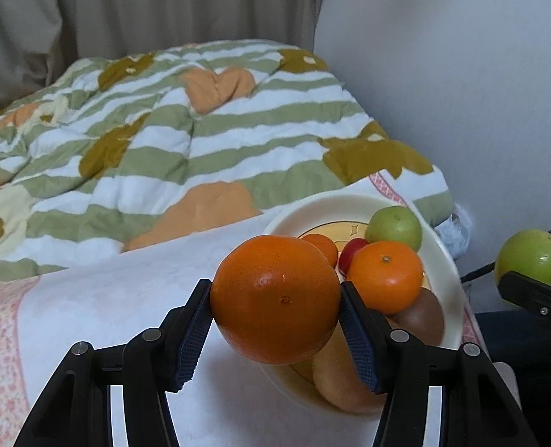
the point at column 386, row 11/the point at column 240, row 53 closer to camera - The point at column 386, row 11.
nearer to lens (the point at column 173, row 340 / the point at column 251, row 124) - The point at column 173, row 340.
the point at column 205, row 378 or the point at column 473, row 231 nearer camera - The point at column 205, row 378.
